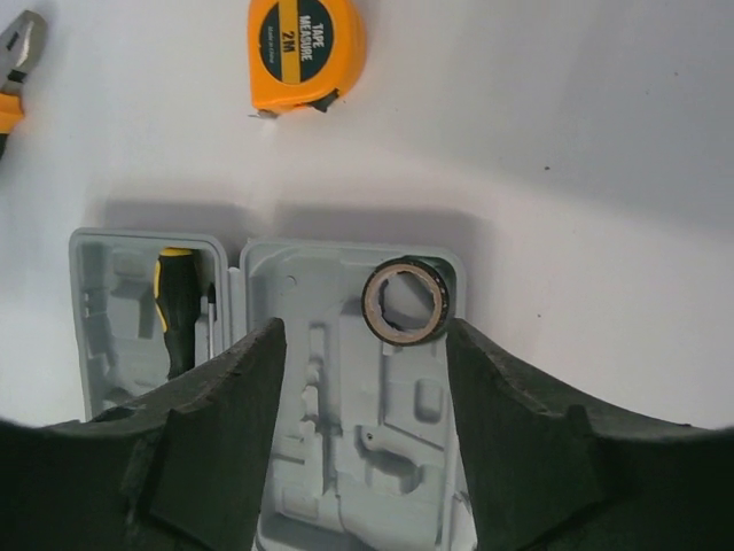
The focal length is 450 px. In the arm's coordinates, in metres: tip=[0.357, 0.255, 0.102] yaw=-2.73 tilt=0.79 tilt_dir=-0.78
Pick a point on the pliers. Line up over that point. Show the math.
Pliers: pixel (24, 39)
Where the gripper would land: (420, 283)
Gap right in the picture ≈ -0.254 m
Gap up in the picture ≈ 0.138 m
Picture right, in the arm's axes = (cos(yaw), sin(yaw)) = (cos(-2.73), sin(-2.73)) = (-0.916, -0.400)
Picture up, in the arm's axes = (-sin(yaw), cos(yaw)) = (0.400, -0.916)
Move = gap right · picture right + gap up · picture up = -0.254 · (-0.916, -0.400) + 0.138 · (0.400, -0.916) = (0.288, -0.025) m
Target = tip + move = (0.357, 0.255) + (0.288, -0.025) = (0.645, 0.230) m
Distance to move = √(0.288² + (-0.025)²) = 0.289 m
Lined up already (within 0.02 m)? 0.289 ≥ 0.02, so no
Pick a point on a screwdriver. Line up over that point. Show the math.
Screwdriver: pixel (177, 292)
Where the gripper would land: (420, 283)
Gap right in the picture ≈ -0.140 m
Gap up in the picture ≈ -0.012 m
Picture right, in the arm's axes = (cos(yaw), sin(yaw)) = (cos(-2.73), sin(-2.73)) = (-0.916, -0.400)
Picture up, in the arm's axes = (-sin(yaw), cos(yaw)) = (0.400, -0.916)
Move = gap right · picture right + gap up · picture up = -0.140 · (-0.916, -0.400) + (-0.012) · (0.400, -0.916) = (0.123, 0.067) m
Target = tip + move = (0.357, 0.255) + (0.123, 0.067) = (0.480, 0.322) m
Distance to move = √(0.123² + 0.067²) = 0.140 m
Lined up already (within 0.02 m)? 0.140 ≥ 0.02, so no
